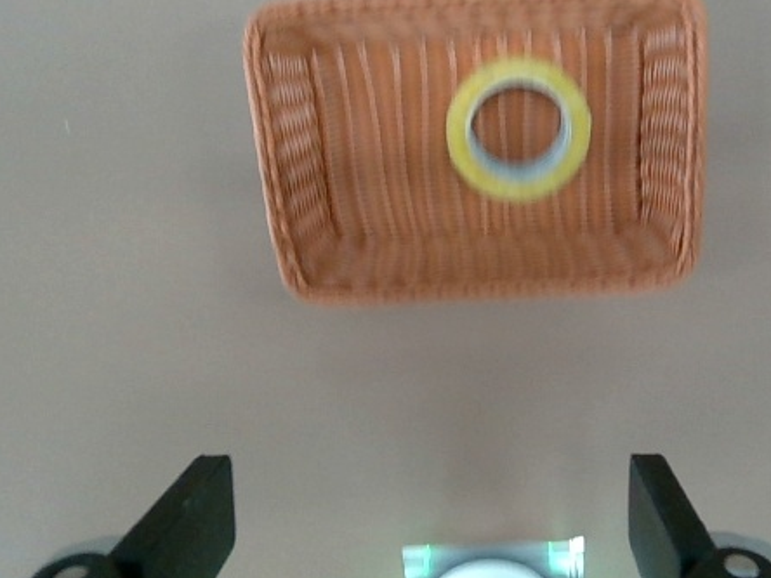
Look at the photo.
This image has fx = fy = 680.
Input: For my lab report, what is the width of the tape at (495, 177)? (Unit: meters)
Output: 0.116
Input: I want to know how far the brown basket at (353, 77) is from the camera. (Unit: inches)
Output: 22.0
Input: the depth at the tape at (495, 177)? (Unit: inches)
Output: 22.2
